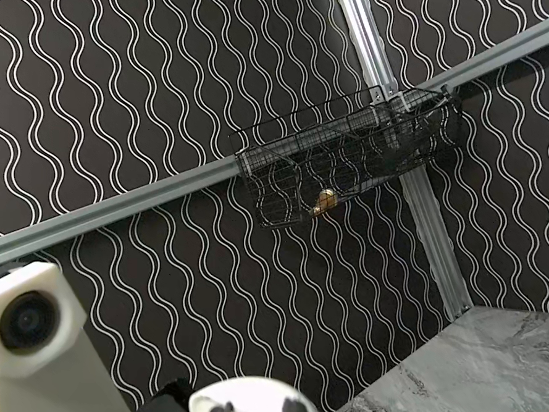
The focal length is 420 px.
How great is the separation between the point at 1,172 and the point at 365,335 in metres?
0.63

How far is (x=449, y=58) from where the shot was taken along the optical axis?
72.8 centimetres

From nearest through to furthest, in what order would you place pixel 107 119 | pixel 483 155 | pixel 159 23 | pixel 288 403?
pixel 288 403
pixel 107 119
pixel 159 23
pixel 483 155

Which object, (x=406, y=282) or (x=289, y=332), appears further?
(x=406, y=282)

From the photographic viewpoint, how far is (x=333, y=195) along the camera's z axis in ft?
1.89

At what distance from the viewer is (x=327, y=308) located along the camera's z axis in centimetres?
73.7

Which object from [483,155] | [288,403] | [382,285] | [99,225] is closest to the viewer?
[288,403]

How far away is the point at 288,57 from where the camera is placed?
2.468ft

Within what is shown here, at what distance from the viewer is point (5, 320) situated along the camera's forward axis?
0.14 metres

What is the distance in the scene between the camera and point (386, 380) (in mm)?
673

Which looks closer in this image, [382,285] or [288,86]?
[288,86]

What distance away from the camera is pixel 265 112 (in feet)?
2.35

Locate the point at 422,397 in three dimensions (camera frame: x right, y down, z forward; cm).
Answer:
(20.6, 25.1, 59.9)

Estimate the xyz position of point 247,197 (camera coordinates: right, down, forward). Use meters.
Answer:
(-0.047, -0.013, 0.685)

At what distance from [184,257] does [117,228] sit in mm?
106

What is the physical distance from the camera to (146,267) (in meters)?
0.60

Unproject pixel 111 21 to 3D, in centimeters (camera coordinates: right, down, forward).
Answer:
(-24.6, -25.9, 60.3)

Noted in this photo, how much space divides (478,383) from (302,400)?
1.913 feet

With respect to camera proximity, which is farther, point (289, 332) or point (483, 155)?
point (483, 155)

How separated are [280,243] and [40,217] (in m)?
0.36

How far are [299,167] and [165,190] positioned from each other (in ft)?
0.78

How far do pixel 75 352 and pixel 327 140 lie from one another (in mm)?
640

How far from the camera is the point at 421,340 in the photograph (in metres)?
0.83
